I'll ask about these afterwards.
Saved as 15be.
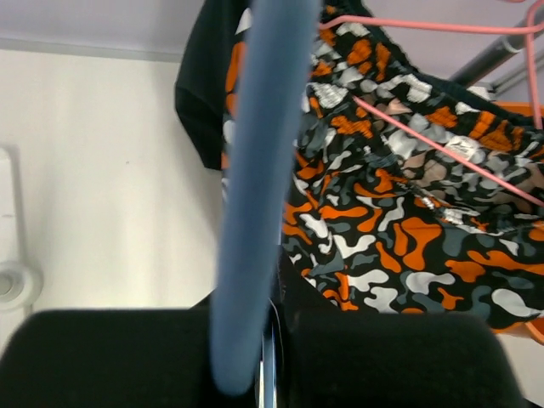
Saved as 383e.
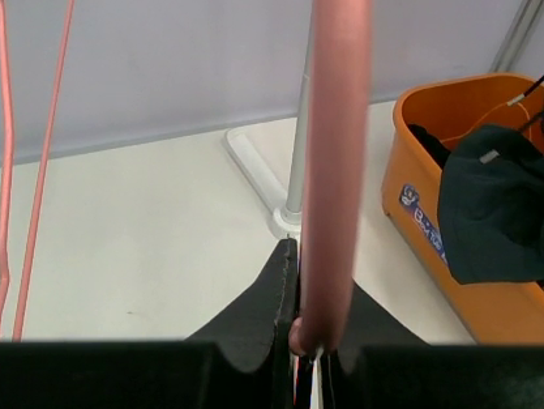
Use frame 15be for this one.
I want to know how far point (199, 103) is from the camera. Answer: 482mm.
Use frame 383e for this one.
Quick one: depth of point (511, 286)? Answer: 484mm.
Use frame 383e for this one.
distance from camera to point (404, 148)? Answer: 608mm.
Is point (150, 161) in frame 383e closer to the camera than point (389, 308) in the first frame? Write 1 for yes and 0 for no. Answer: 0
